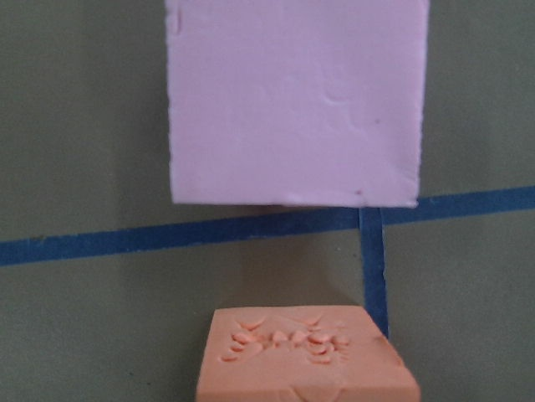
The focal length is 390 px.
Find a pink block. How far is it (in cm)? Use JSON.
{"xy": [292, 100], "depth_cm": 9.4}
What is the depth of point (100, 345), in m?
0.16
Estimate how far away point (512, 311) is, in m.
0.17
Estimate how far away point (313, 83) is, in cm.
9.3
